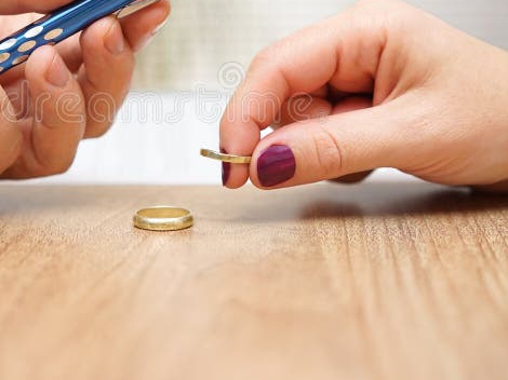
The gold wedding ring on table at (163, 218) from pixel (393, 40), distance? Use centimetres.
9.8
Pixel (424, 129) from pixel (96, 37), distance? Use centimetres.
11.3
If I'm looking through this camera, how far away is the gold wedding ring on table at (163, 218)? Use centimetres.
38.7
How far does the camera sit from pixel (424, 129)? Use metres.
0.395
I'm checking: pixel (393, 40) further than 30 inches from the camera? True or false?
False.
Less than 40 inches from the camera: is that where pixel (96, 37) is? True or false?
True.
